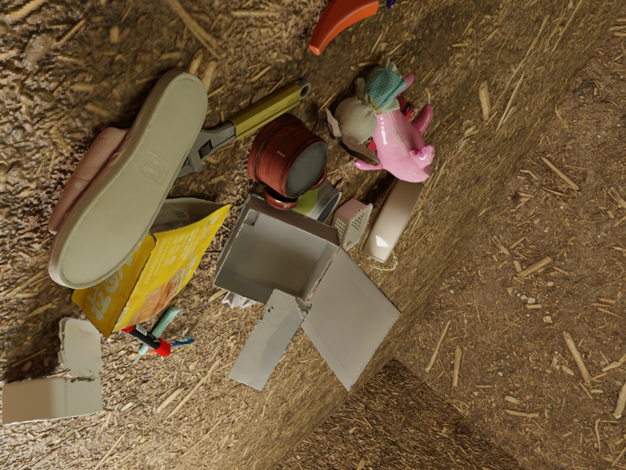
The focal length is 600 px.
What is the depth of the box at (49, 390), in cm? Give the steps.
Edge pixels: (63, 317), (63, 418)
True size ≈ 13.7 cm
Apparent size = 418 − 317 = 101 px
Depth = focal length × true size ÷ apparent size = 600 × 13.7 ÷ 101 = 81.4 cm
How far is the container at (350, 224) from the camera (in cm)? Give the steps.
Edge pixels: (360, 201), (343, 248)
True size ≈ 11.4 cm
Apparent size = √((360 − 343)² + (248 − 201)²) = 50 px
Depth = focal length × true size ÷ apparent size = 600 × 11.4 ÷ 50 = 136.8 cm
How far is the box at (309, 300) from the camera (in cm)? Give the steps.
Edge pixels: (256, 196), (256, 390)
True size ≈ 30.9 cm
Apparent size = 390 − 196 = 194 px
Depth = focal length × true size ÷ apparent size = 600 × 30.9 ÷ 194 = 95.6 cm
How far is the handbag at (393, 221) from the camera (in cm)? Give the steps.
Edge pixels: (410, 182), (373, 258)
True size ≈ 20.7 cm
Apparent size = √((410 − 373)² + (258 − 182)²) = 85 px
Depth = focal length × true size ÷ apparent size = 600 × 20.7 ÷ 85 = 146.1 cm
